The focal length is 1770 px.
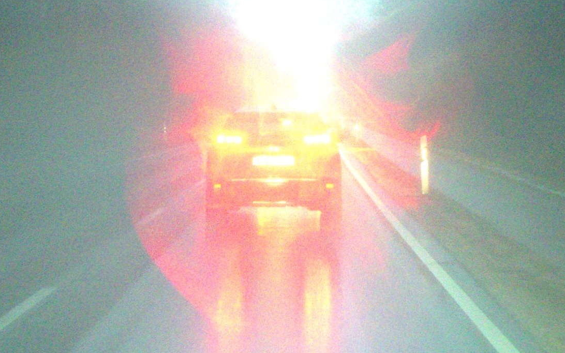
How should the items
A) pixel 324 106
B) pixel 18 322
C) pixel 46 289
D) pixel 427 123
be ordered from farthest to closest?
pixel 427 123, pixel 324 106, pixel 46 289, pixel 18 322

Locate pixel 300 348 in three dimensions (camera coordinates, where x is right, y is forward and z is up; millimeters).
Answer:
(216, 21563, -2069)

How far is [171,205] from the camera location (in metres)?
21.6

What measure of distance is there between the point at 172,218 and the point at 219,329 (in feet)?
4.88

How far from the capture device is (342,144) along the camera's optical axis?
2170 centimetres

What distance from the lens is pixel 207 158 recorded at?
21.6m

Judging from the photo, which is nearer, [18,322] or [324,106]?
[18,322]

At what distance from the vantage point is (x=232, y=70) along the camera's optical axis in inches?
854

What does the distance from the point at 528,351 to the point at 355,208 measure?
1059cm

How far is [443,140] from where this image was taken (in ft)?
106

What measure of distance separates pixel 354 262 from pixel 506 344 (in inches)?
406

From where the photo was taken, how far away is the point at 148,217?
21.7 m

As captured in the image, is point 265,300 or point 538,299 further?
point 265,300

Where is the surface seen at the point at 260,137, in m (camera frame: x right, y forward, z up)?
(-0.27, 21.63, 0.47)

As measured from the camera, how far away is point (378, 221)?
2164 centimetres

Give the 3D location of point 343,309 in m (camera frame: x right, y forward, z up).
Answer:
(0.74, 21.69, -1.61)

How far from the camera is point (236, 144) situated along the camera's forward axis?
21628mm

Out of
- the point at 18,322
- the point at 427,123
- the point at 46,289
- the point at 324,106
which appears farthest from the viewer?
the point at 427,123

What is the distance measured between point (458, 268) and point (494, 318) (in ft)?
12.1

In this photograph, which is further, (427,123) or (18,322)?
(427,123)

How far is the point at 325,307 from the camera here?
21.7 meters

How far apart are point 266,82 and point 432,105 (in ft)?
36.5

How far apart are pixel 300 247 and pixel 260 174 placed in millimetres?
1030
